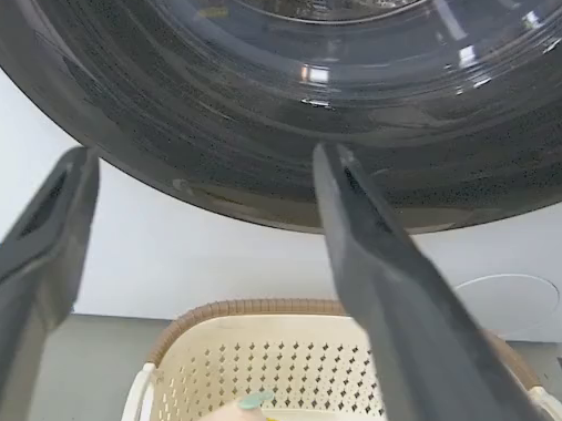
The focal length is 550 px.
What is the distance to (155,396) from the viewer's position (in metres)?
0.41

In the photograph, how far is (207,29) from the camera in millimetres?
349

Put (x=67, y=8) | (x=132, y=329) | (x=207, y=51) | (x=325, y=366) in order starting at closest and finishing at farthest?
1. (x=67, y=8)
2. (x=207, y=51)
3. (x=325, y=366)
4. (x=132, y=329)

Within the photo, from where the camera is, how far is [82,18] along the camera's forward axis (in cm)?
29.5

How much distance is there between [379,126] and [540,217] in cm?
18.4

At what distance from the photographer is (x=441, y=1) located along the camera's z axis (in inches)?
14.20

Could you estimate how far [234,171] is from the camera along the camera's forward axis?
36.7 cm

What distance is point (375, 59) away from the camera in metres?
0.37

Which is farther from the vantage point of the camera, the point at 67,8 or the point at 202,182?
the point at 202,182

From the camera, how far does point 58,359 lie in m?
0.56

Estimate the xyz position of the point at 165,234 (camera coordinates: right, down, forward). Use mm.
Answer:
(-102, 22, 472)

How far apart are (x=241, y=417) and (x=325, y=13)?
0.28 m

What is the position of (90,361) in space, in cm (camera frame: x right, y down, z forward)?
(-20.0, 15.7, 57.0)

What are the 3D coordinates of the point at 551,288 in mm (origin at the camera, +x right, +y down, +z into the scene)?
(245, 70, 538)

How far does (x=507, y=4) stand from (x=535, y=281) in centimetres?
27.8

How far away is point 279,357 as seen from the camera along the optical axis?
19.67 inches

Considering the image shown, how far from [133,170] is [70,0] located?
124 millimetres

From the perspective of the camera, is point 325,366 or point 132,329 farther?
point 132,329

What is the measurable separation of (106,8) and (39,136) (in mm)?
137

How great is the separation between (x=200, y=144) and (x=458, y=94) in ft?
0.56

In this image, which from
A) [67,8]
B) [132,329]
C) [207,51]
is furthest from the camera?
[132,329]

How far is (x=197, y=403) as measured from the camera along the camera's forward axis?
48.3cm

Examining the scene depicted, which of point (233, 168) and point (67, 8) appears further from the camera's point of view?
point (233, 168)
